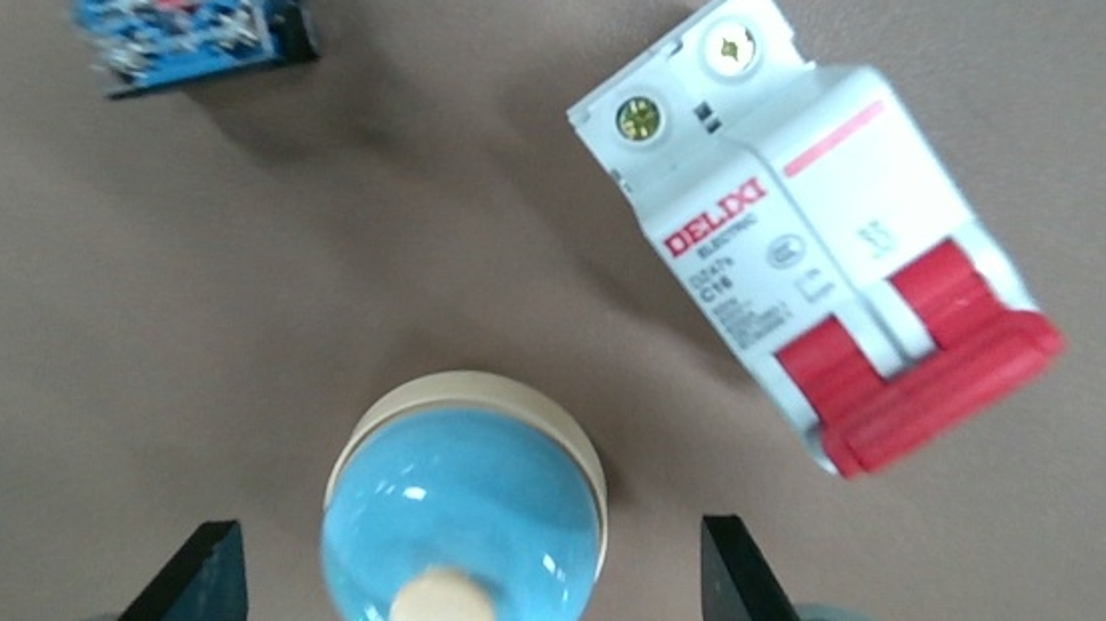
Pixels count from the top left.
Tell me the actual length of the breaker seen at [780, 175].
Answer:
around 7 cm
